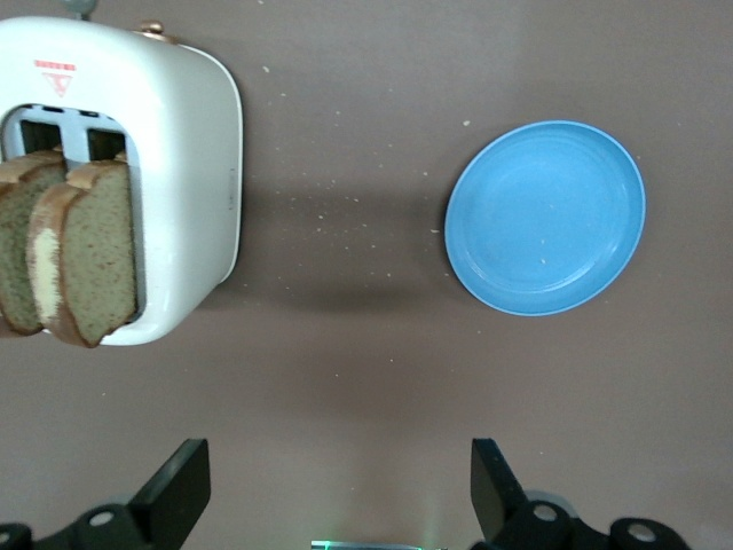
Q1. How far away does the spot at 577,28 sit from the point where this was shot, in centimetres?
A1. about 39.8 cm

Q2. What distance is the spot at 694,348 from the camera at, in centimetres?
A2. about 51.4 cm

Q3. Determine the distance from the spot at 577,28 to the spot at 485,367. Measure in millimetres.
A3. about 358 mm

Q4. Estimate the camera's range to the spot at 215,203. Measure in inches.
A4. about 14.6 in

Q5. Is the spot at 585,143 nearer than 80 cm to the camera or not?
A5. yes

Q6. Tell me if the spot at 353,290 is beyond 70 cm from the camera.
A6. no

